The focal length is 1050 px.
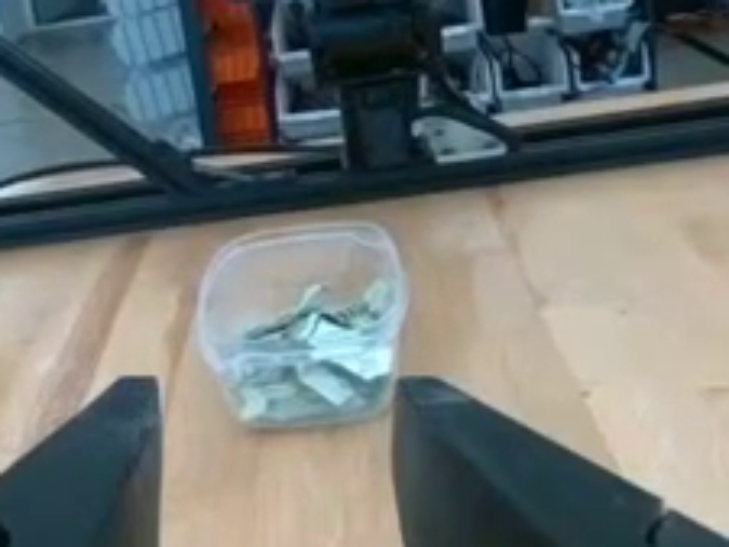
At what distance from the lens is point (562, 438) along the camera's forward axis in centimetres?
45.1

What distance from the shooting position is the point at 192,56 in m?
2.714

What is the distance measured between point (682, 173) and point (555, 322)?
9.37 inches

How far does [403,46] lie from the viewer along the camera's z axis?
72.3cm

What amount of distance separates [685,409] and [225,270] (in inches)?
9.56

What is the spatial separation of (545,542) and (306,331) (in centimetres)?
42.7

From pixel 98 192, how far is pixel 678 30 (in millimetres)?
2032

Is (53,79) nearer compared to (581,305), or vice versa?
(581,305)

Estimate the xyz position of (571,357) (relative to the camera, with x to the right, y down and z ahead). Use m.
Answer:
(0.093, 0.038, 0.515)

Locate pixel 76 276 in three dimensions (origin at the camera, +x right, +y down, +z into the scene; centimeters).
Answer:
(-19.7, 0.2, 69.3)

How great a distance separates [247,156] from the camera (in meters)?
0.908

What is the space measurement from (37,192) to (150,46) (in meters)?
2.100

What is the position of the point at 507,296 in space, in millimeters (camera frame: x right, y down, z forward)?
(72, 11, 583)

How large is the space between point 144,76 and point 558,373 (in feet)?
8.326

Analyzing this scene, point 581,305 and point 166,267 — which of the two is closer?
point 581,305

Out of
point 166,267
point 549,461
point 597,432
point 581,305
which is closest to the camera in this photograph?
point 549,461

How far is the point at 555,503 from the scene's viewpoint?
80 millimetres

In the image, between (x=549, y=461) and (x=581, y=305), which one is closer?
(x=549, y=461)

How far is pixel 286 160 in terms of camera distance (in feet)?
2.704

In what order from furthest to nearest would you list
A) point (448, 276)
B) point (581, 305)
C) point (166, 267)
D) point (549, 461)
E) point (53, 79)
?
point (53, 79), point (166, 267), point (448, 276), point (581, 305), point (549, 461)

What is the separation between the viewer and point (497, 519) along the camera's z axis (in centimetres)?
8.3

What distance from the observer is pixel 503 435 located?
0.093m

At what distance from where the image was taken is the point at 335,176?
2.526 feet
